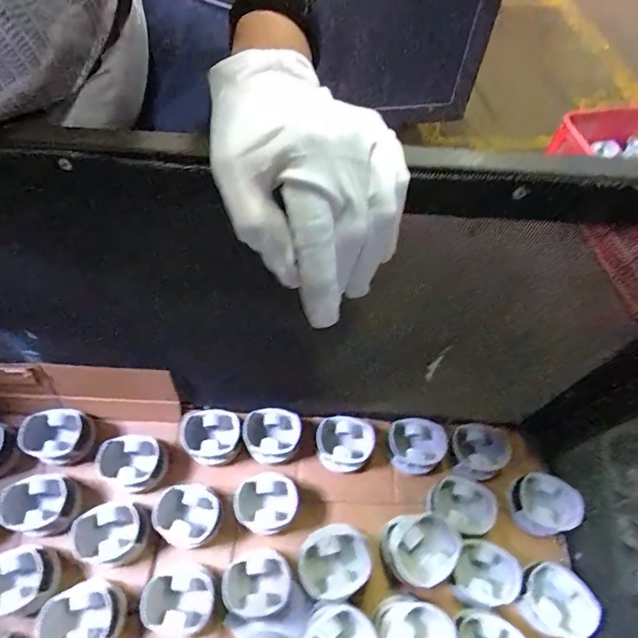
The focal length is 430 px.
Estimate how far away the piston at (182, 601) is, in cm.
51.1
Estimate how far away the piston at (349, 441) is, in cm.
61.7
